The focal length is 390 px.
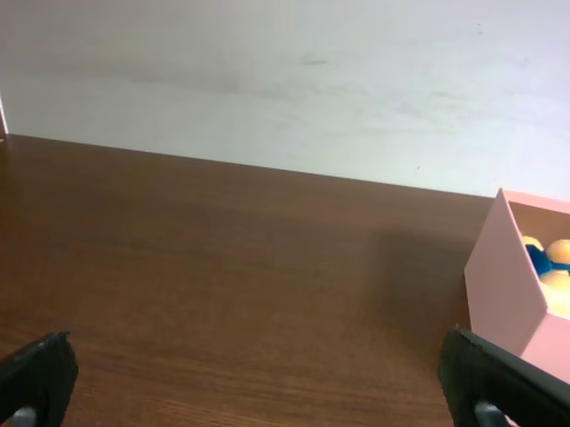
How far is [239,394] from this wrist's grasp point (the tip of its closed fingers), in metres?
0.204

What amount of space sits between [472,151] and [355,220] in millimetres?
225

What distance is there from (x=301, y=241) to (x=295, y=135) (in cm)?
21.8

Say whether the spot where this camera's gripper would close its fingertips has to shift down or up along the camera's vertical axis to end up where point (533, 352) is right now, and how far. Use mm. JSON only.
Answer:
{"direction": "down", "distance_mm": 49}

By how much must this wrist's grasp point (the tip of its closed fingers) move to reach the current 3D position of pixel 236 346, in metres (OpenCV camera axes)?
(-0.032, 0.074, 0.215)

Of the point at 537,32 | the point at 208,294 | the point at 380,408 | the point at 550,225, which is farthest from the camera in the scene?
the point at 537,32

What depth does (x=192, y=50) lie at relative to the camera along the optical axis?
56.1 centimetres

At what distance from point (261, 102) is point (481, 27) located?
0.308m

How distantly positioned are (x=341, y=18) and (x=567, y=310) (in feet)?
1.394

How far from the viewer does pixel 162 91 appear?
23.39 inches

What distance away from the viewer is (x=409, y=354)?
32.4cm

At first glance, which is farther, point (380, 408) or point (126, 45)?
point (126, 45)

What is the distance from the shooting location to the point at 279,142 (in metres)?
0.617

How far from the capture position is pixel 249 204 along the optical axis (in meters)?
0.521

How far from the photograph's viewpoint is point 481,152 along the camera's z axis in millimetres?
591

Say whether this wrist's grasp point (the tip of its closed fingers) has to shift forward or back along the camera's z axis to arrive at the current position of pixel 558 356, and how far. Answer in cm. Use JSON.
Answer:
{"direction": "forward", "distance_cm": 13.5}

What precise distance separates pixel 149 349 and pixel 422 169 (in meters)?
0.483

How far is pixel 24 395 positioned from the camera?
0.073 meters

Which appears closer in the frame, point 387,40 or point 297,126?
point 387,40

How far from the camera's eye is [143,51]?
1.861 ft

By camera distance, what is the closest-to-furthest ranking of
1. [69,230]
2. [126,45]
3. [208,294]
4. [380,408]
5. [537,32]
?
[380,408] < [208,294] < [69,230] < [537,32] < [126,45]

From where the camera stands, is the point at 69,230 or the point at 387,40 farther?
the point at 387,40

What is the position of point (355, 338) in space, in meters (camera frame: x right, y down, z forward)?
(0.060, 0.107, 0.333)

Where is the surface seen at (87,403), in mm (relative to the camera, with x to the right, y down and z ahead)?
(-134, 130, 252)

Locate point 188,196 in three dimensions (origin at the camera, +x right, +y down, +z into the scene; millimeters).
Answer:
(-133, -23, 523)

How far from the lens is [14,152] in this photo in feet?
1.928

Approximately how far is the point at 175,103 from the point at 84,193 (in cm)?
20.3
